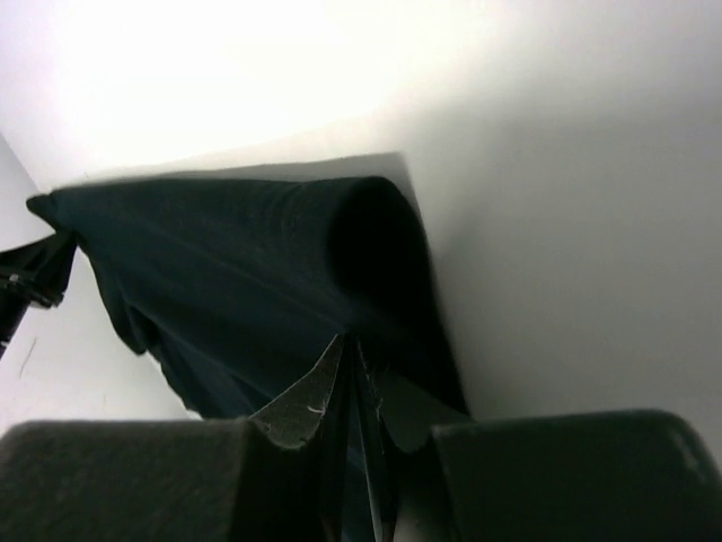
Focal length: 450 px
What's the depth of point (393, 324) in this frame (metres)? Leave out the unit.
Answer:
0.140
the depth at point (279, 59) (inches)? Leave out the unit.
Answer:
5.2
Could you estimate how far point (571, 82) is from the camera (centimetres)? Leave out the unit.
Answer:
7.8
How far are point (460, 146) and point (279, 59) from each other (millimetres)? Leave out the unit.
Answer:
66
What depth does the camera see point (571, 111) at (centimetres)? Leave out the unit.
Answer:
8.1
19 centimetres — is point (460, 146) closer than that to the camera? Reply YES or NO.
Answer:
YES
